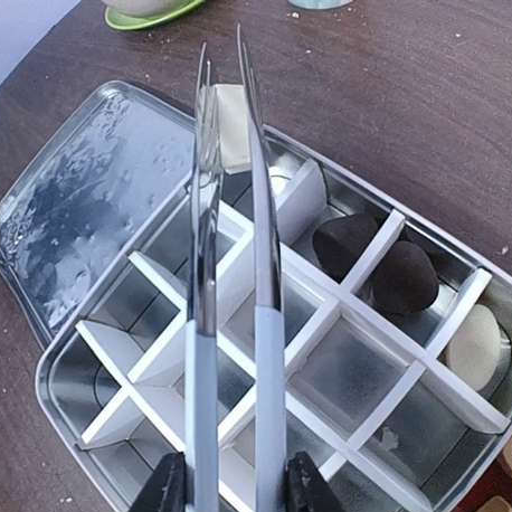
Of two statements, 'the white divided box at (357, 366) is left of the centre' and 'the white divided box at (357, 366) is right of the centre', which is false, the second or the first? the first
If the green saucer at (119, 21) were nudged toward the picture's centre line, which way would it travel, right or left? right
To grab the white divided box at (357, 366), should the gripper move toward the right or left side of the image? right
